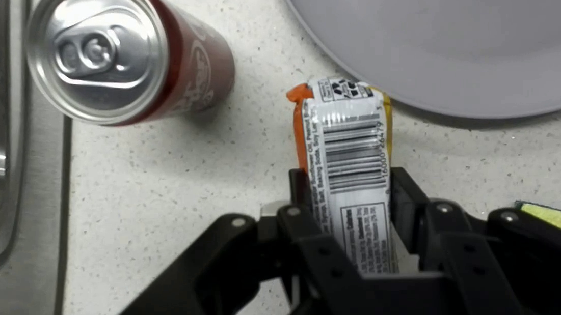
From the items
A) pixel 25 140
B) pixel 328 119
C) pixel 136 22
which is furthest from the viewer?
pixel 25 140

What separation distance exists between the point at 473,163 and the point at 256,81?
0.143 metres

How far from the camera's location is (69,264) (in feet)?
0.878

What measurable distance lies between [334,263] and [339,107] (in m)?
0.084

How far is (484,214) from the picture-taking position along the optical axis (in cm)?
23.3

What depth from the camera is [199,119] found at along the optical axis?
0.241 metres

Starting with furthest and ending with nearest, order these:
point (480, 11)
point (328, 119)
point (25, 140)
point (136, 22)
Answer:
1. point (25, 140)
2. point (480, 11)
3. point (328, 119)
4. point (136, 22)

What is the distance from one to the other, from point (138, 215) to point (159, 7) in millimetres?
164

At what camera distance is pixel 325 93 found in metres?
0.165

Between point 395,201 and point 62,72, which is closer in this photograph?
point 62,72

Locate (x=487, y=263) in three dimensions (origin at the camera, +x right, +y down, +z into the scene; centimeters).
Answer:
(5.0, 2.5, 8.9)

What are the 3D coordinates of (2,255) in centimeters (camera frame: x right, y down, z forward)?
(-20.2, 7.1, 27.2)

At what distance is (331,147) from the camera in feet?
0.530

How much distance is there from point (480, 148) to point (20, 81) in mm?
301

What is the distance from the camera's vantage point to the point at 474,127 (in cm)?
22.6

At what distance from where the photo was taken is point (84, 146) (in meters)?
0.252

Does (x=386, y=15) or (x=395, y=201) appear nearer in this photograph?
(x=395, y=201)

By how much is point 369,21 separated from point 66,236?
24.9 centimetres

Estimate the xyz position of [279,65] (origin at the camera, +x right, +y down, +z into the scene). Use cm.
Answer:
(0.0, -5.7, 23.1)

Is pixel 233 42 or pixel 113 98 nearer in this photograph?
pixel 113 98

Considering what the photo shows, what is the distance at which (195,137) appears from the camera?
0.243 metres

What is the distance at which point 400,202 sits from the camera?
6.08 inches

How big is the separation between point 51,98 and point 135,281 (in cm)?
16.7
